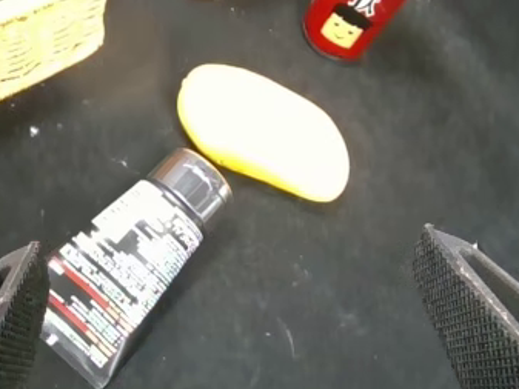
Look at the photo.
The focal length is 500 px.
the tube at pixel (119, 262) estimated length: 13.0cm
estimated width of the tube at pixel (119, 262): 5.3cm
